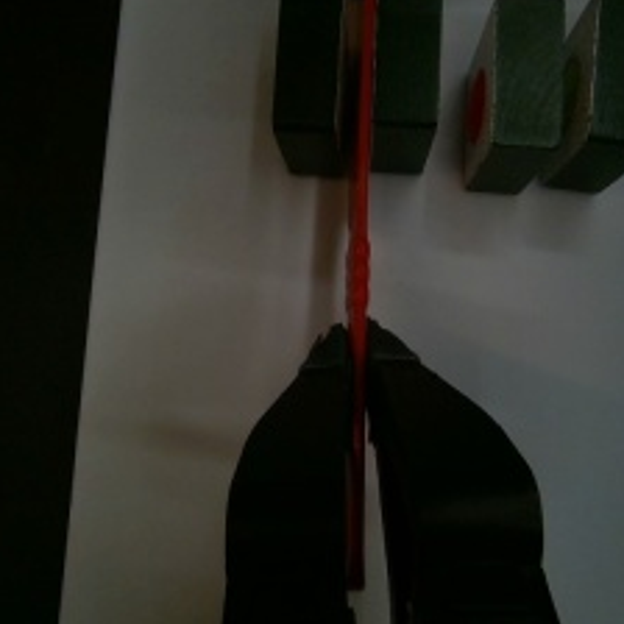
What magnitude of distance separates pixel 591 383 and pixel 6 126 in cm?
26.8

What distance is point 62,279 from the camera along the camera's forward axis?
0.643ft

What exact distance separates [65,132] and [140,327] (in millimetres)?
77

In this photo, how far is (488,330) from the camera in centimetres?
17.6

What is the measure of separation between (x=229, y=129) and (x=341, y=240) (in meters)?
0.062

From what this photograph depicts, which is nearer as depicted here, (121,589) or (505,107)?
(505,107)

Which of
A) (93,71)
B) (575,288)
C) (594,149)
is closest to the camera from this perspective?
(594,149)

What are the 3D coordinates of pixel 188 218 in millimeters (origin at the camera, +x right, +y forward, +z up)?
(-54, 192, 30)

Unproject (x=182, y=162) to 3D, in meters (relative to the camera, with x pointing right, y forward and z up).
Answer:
(-0.057, 0.195, 0.049)

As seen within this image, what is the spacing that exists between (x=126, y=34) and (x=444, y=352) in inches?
6.97

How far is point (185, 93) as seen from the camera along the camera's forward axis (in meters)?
0.197

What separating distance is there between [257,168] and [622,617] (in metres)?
0.199

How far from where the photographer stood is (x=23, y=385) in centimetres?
19.4

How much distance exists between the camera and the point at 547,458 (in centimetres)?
16.9

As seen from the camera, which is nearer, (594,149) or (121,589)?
(594,149)

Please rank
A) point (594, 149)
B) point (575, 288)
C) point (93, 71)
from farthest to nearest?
1. point (93, 71)
2. point (575, 288)
3. point (594, 149)

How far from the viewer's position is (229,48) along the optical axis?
0.646ft

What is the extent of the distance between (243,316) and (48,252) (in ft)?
0.300

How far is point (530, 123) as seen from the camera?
144 millimetres

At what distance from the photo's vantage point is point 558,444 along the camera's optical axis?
169mm

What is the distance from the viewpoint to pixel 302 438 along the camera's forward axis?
0.296 feet

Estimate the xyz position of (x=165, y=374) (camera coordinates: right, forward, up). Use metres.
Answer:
(-0.062, 0.188, -0.020)

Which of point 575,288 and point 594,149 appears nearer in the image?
point 594,149
